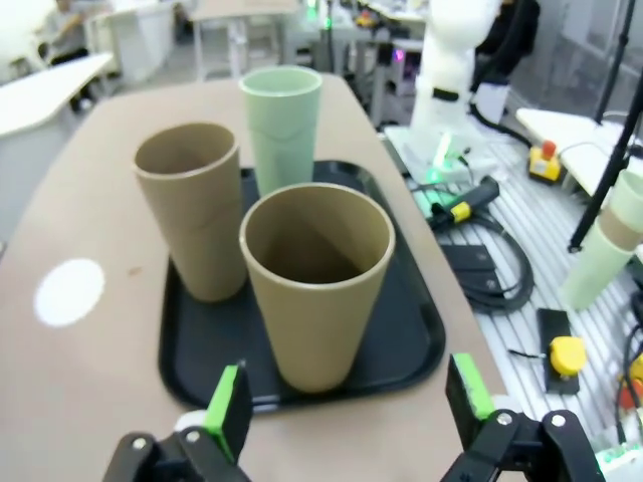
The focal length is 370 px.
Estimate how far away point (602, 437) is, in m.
0.34
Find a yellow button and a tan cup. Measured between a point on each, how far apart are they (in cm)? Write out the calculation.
Yellow button: at (568, 358), depth: about 42.8 cm
Tan cup: at (317, 241), depth: about 25.9 cm
Difference across the image: about 39.6 cm
Depth difference = 42.8 - 25.9 = 16.9 cm
Straight-line distance = sqrt(difference across the image^2 + depth difference^2) = sqrt(39.6^2 + 16.9^2) = 43.1 cm
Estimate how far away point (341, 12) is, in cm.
191.3
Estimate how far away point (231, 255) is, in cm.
32.2
